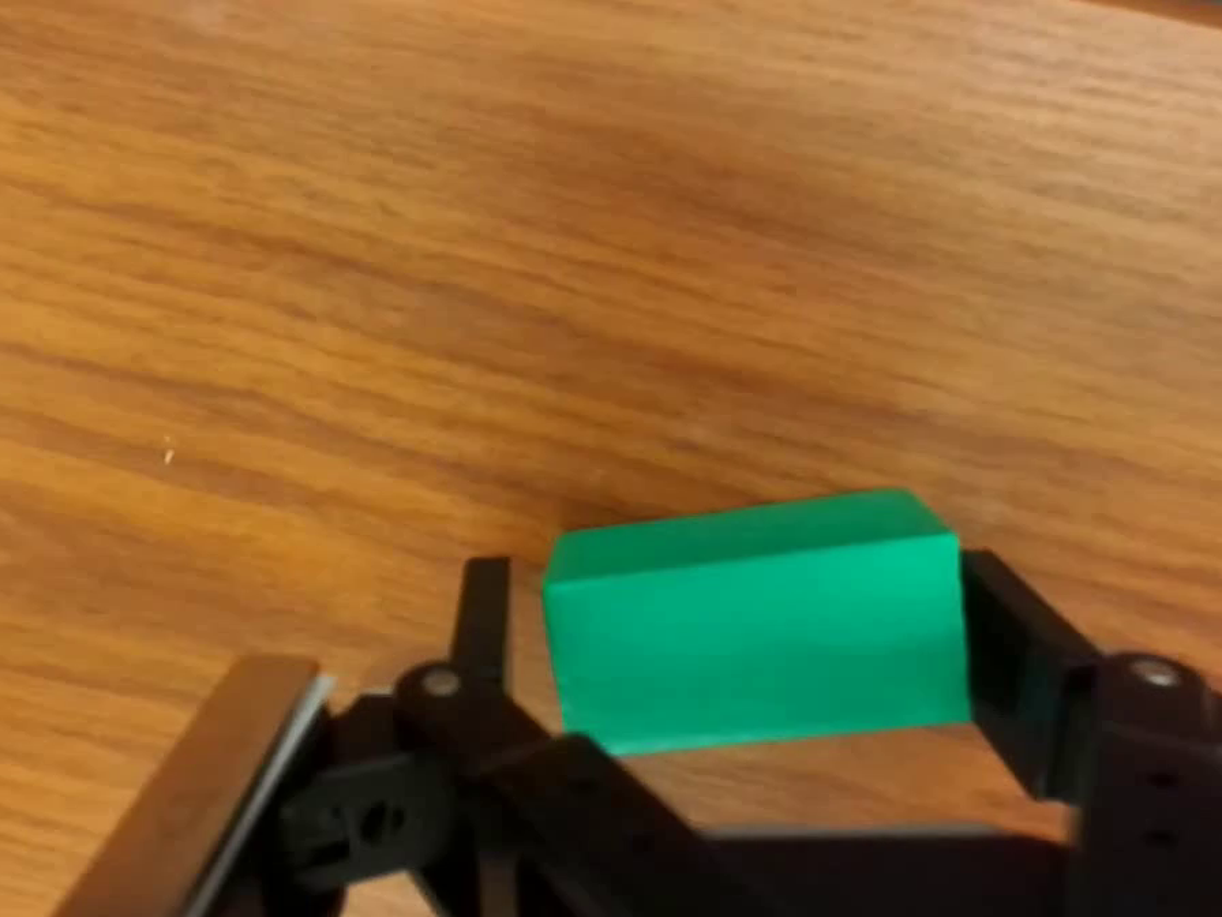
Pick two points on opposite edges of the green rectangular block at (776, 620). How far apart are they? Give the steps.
True span ≈ 6.1 cm
Opposite edges: (547, 644), (963, 602)
Apparent span = √((963 − 547)² + (644 − 602)²) = 418 px
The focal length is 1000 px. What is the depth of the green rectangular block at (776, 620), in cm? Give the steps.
Distance = focal length × true span ÷ apparent span = 1000 × 6.1 ÷ 418 = 14.6 cm
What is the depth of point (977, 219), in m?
0.172
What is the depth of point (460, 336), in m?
0.187
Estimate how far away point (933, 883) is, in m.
0.090
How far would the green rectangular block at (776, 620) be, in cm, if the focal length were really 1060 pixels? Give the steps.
Distance = focal length × true span ÷ apparent span = 1060 × 6.1 ÷ 418 = 15.5 cm
